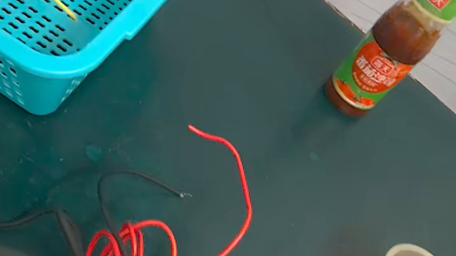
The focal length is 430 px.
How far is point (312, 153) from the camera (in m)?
0.407
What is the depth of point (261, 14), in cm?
50.0
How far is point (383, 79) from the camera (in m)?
0.403
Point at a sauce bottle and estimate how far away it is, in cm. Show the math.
Pixel: (401, 39)
Opposite edges: (399, 1), (437, 39)
Size in pixels = sqrt((437 - 399)^2 + (39 - 1)^2) = 54 px
True size: about 4.4 cm
Depth = focal length * true size / size in pixels = 430 * 4.4 / 54 = 35.0 cm
